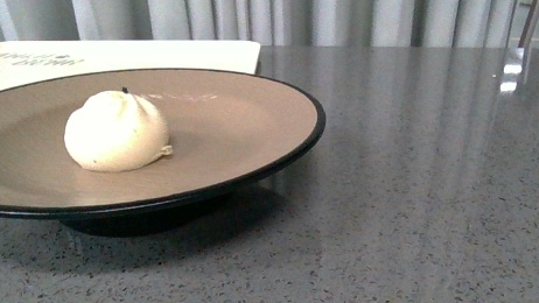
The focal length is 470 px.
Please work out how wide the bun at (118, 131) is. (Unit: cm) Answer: 5.5 centimeters
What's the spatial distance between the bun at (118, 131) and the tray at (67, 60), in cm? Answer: 42.7 centimeters
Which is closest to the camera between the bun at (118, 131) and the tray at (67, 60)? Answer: the bun
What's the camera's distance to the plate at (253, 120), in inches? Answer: 12.4 inches
